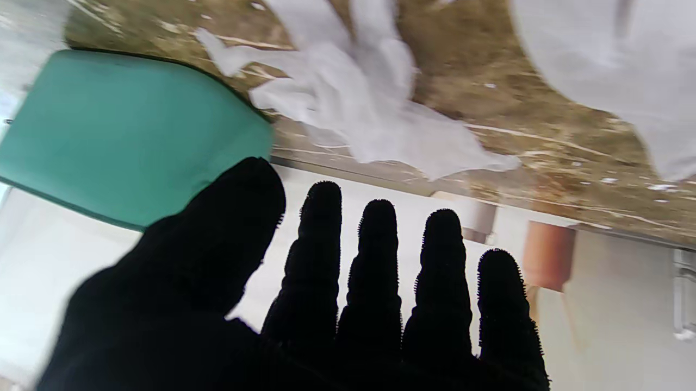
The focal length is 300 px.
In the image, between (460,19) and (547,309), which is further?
(547,309)

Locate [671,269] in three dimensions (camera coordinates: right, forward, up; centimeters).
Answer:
(44.6, 40.6, -9.6)

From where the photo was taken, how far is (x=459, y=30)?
0.467 ft

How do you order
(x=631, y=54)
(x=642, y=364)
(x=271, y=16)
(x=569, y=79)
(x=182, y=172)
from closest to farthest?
(x=631, y=54), (x=569, y=79), (x=271, y=16), (x=182, y=172), (x=642, y=364)

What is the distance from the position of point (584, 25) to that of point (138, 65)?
0.33 metres

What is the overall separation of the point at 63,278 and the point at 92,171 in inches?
27.20

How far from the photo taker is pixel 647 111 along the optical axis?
150mm

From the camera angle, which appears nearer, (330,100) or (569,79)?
(569,79)

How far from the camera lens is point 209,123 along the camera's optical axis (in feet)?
0.90

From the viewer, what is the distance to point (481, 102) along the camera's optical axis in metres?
0.20

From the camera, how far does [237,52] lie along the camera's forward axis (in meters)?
0.22

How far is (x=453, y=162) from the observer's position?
304mm

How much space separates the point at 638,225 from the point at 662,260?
0.13 metres

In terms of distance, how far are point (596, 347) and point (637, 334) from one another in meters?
0.06

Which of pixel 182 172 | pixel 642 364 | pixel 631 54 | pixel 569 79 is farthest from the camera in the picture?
pixel 642 364

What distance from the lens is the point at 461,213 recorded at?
525 millimetres

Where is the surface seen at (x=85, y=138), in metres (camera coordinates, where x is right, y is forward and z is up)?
(-0.230, 0.253, 0.053)

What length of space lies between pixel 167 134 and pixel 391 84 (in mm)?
194

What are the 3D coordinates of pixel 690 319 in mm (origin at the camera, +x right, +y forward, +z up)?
(454, 386, -160)

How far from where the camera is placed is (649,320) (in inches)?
15.73

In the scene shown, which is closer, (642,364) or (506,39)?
(506,39)

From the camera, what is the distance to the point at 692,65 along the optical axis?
0.378ft

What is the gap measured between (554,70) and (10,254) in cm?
121.4
